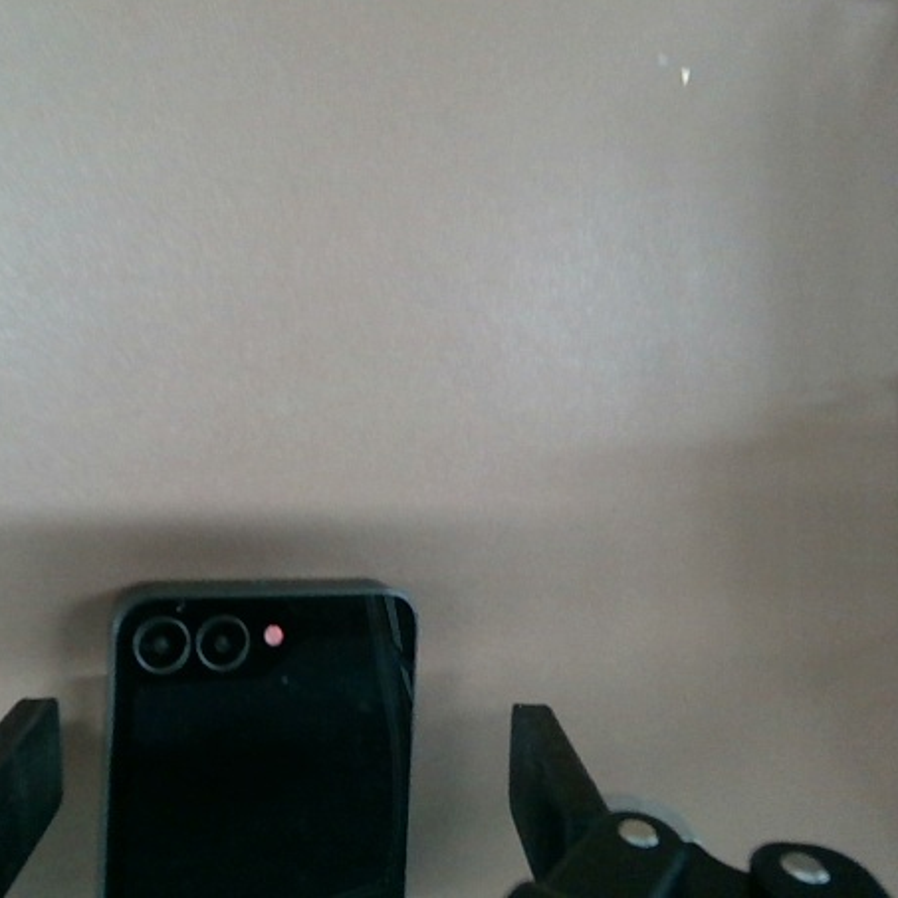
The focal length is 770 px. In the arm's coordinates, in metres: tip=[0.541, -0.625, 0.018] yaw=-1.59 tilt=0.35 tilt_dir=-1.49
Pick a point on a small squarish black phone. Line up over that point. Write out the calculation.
Small squarish black phone: at (258, 738)
Going straight down, the gripper lands at: (287, 721)
Offset right in the picture ≈ -0.006 m
Offset up in the picture ≈ -0.002 m
Picture right, in the arm's axes = (cos(yaw), sin(yaw)) = (cos(-1.59), sin(-1.59)) = (-0.019, -1.000)
Picture up, in the arm's axes = (-sin(yaw), cos(yaw)) = (1.000, -0.019)
Move = offset right · picture right + offset up · picture up = -0.006 · (-0.019, -1.000) + (-0.002) · (1.000, -0.019) = (-0.002, 0.006) m
Target = tip + move = (0.541, -0.625) + (-0.002, 0.006) = (0.539, -0.619) m
Length of the move = √((-0.002)² + 0.006²) = 0.006 m
Lined up before moving (within 0.02 m)? 0.006 < 0.02, so yes
